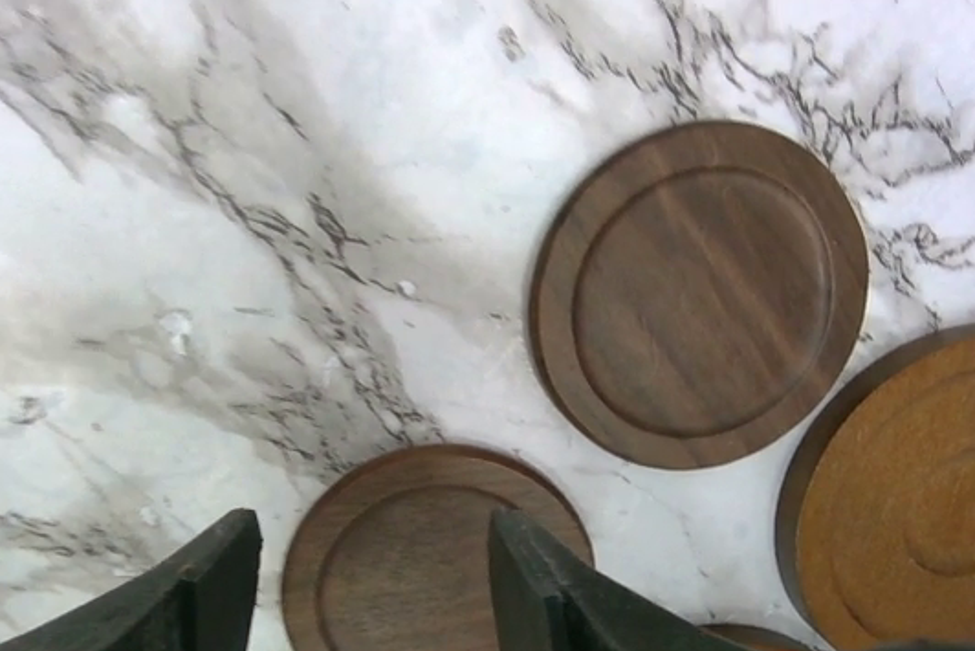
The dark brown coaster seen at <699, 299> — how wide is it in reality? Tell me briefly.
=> Somewhere near 3.5 inches.
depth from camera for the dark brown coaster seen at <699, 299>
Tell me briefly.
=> Looks like 7.3 inches.
